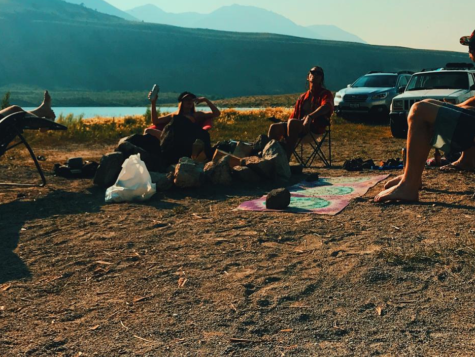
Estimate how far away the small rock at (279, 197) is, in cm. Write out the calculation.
Opposite edges: (265, 199), (290, 199)
Physical size ≈ 21.1 cm
Apparent size = 290 - 265 = 25 px
Focal length ≈ 580 px
Depth = focal length * physical size / apparent size = 580 * 21.1 / 25 = 489.5 cm
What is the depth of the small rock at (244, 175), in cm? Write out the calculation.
Opposite edges: (232, 175), (261, 178)
Physical size ≈ 31.6 cm
Apparent size = sqrt((261 - 232)^2 + (178 - 175)^2) = 29 px
Depth = focal length * physical size / apparent size = 580 * 31.6 / 29 = 632.0 cm
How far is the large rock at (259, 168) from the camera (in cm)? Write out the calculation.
Opposite edges: (240, 161), (275, 172)
Physical size ≈ 39.2 cm
Apparent size = sqrt((275 - 240)^2 + (172 - 161)^2) = 37 px
Depth = focal length * physical size / apparent size = 580 * 39.2 / 37 = 614.5 cm
